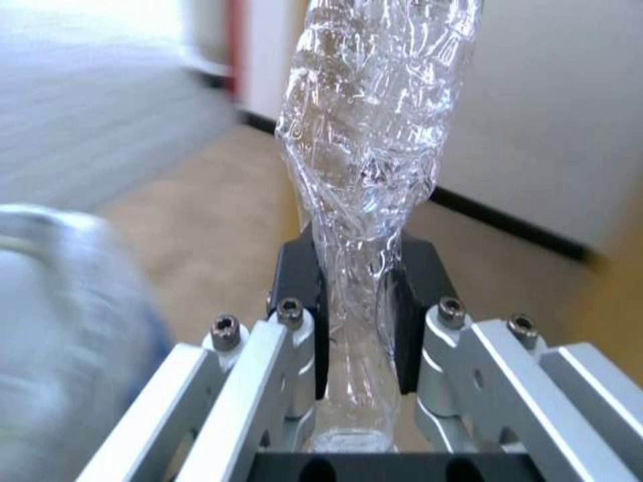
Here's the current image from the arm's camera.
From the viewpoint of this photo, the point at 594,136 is 36.2 inches away.
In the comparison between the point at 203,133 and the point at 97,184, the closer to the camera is the point at 97,184.
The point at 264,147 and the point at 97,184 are 22.7 inches apart.
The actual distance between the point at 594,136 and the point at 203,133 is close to 52.6 inches.
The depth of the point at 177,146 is 48.0 inches.
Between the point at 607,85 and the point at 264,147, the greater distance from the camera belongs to the point at 264,147.
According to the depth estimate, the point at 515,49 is 36.5 inches from the camera.
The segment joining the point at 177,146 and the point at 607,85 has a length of 53.9 inches.
